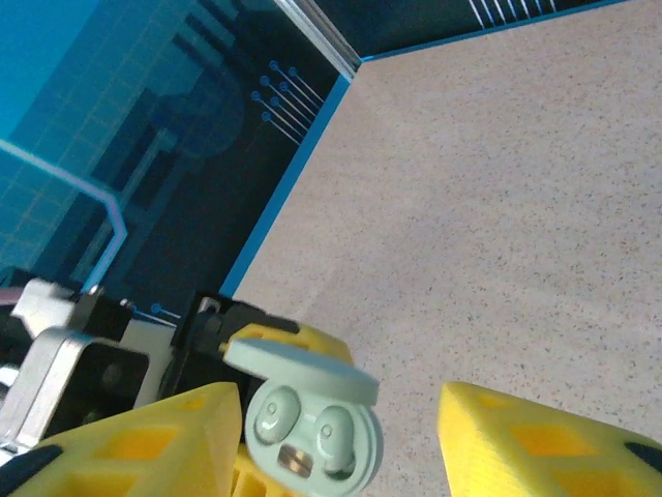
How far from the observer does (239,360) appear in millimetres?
139

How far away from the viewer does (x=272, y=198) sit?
0.844 m

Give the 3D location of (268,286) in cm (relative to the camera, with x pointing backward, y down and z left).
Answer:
(-69.9, 5.8, 11.0)

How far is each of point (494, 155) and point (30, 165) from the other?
2.171ft

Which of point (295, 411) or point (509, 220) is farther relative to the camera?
point (509, 220)

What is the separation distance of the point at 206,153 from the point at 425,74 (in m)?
0.416

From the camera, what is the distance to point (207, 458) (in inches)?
2.84

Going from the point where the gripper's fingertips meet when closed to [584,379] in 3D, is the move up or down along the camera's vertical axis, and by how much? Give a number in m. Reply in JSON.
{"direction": "down", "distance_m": 0.071}

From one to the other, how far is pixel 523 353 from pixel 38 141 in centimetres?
70.8

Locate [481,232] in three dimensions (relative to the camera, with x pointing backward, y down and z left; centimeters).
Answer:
(-46.4, -2.3, -17.1)

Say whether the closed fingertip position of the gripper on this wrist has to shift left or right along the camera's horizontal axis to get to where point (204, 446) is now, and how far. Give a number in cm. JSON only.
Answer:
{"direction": "left", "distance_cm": 2.4}

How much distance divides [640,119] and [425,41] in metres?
0.439

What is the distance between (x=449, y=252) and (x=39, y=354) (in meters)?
0.419

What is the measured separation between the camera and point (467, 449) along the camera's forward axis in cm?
7.5

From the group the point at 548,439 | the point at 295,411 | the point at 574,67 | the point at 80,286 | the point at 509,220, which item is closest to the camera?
the point at 548,439

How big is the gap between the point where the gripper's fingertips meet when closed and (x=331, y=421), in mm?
63

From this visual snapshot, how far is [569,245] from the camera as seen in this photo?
391mm

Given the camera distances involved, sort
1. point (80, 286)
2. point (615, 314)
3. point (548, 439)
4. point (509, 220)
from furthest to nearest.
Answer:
1. point (80, 286)
2. point (509, 220)
3. point (615, 314)
4. point (548, 439)

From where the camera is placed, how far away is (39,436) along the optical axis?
132 mm

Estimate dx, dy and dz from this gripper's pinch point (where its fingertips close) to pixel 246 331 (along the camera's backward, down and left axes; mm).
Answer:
(-94, 2, 41)

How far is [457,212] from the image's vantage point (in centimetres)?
50.0

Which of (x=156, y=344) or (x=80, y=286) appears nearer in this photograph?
(x=156, y=344)

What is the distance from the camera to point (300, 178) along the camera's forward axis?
2.589 feet

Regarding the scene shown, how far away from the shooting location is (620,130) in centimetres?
40.9

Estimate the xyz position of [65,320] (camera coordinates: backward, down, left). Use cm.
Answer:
(-16.0, 2.7, 10.6)

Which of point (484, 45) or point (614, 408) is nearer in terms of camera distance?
point (614, 408)

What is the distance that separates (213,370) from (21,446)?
3.19 inches
